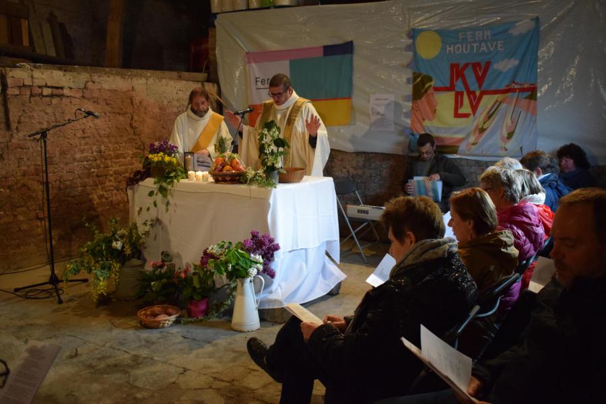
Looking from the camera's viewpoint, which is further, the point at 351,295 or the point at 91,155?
the point at 91,155

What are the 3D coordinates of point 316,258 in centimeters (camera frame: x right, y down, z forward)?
(10, 44, 437)

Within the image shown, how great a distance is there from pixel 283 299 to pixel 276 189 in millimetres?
790

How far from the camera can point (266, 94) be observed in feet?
22.5

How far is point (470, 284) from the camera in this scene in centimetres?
200

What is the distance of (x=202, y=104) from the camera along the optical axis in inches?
211

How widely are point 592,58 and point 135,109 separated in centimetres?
459

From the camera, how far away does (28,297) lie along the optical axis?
14.9 feet

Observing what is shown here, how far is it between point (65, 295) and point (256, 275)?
178 centimetres

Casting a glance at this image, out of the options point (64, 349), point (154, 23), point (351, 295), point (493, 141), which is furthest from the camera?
point (154, 23)

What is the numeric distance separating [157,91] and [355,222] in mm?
2757

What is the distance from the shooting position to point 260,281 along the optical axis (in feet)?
12.9

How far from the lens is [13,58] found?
539 centimetres

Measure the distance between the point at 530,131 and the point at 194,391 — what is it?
12.7ft

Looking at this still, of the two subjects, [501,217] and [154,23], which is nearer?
[501,217]

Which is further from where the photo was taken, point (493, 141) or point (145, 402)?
point (493, 141)

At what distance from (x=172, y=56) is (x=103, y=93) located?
283 centimetres

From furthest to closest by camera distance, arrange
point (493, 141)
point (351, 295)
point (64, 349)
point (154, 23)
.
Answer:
point (154, 23), point (493, 141), point (351, 295), point (64, 349)

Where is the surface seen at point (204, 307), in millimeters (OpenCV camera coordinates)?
(-710, 758, 4051)

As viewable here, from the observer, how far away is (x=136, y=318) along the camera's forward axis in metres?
4.05

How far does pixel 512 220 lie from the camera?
2939mm

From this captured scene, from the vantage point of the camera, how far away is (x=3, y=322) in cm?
403

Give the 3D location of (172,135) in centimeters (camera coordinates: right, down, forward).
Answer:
(-125, -64, 540)
